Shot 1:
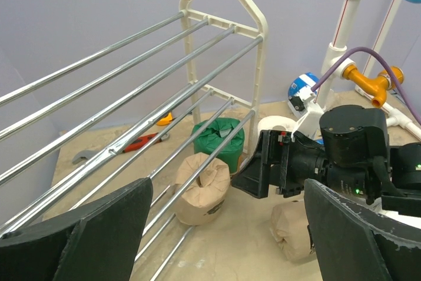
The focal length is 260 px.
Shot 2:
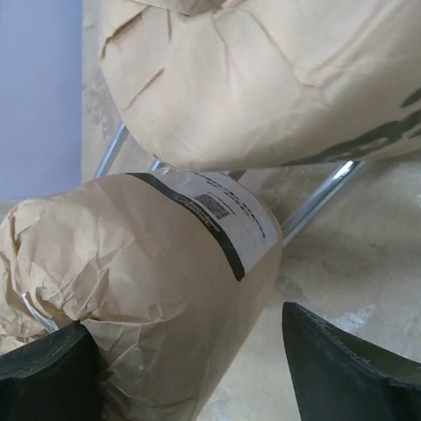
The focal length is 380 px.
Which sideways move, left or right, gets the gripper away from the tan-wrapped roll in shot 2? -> Right
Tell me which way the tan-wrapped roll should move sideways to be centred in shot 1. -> Left
